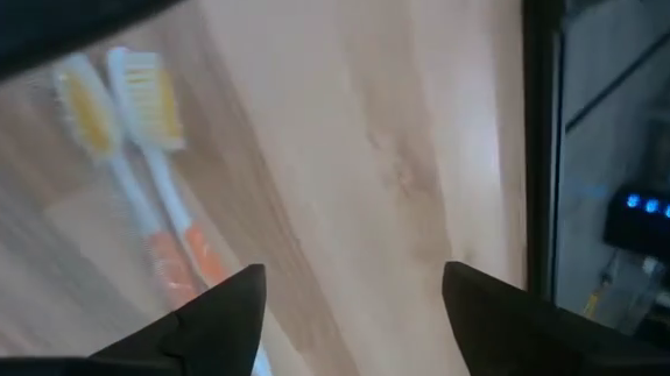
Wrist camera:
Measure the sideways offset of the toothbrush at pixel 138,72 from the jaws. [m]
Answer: It comes to 0.073 m to the left.
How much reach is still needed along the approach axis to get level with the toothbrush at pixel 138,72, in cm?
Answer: I'd say 3.7 cm.
